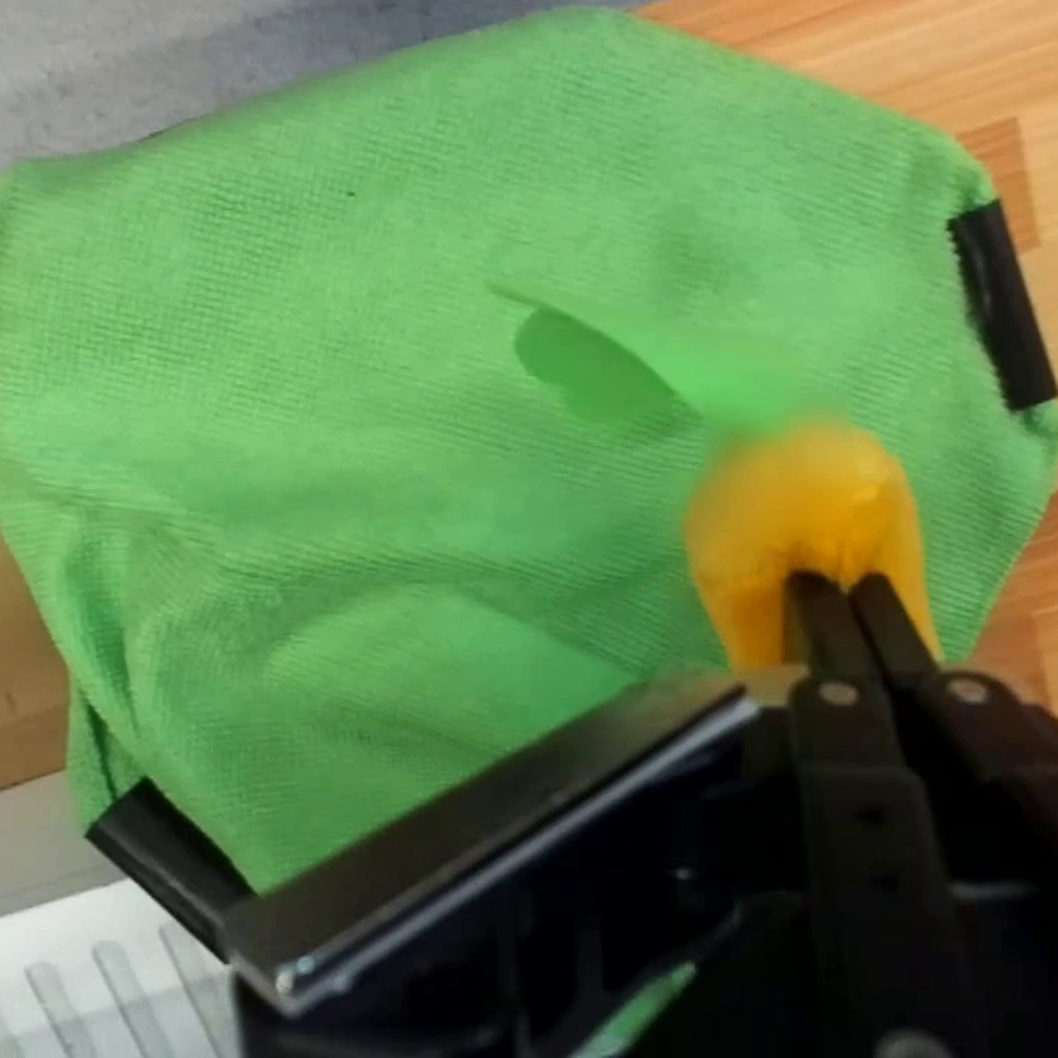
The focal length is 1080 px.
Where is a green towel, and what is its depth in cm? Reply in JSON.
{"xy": [341, 531], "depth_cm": 25.6}
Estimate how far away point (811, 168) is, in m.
0.247
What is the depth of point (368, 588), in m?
0.259
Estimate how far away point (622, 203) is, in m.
0.247
